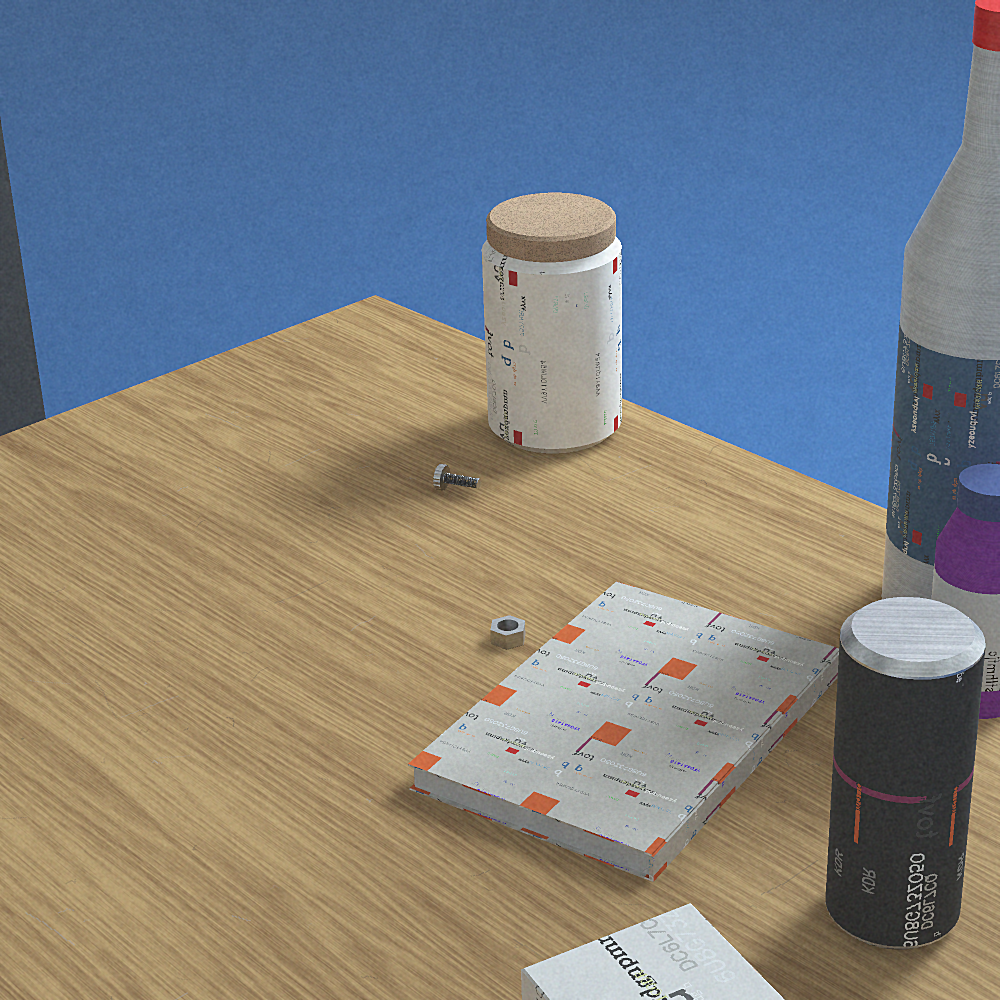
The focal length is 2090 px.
Work out how far the jar located at <553, 322> is from pixel <527, 342>. (Unit: cm) Return JSON. -> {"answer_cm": 2.0}
How much distance separates the camera from the bolt located at <454, 479> (cm)? Return JSON. -> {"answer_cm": 115.5}
The can located at <903, 770> and the jar located at <553, 322>: which one is nearer to the camera? Return JSON. -> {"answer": "can"}
which is deeper the nut located at <508, 632> or pixel <646, 850>
Return JSON. -> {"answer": "nut located at <508, 632>"}
How much is the distance from the can located at <903, 770> to the nut located at <508, 632> (cm)? Return JSON. -> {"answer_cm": 28.4}
How far away does pixel <527, 342> sit from the point where this was shot (cm)? Return JSON. -> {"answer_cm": 116.0}
How far is pixel <646, 850> located from the bolt located at <454, 479> (cm)? Return JSON. -> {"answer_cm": 34.8}
